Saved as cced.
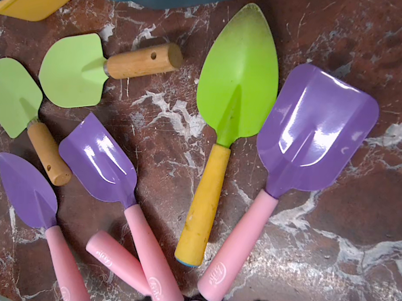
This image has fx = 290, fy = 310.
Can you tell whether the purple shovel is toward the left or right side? Left
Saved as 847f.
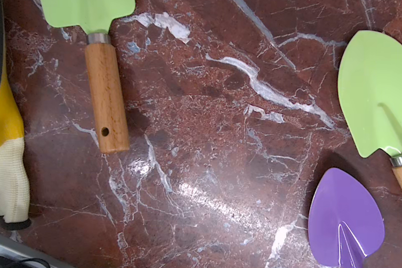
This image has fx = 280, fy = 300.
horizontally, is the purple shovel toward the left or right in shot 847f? Right
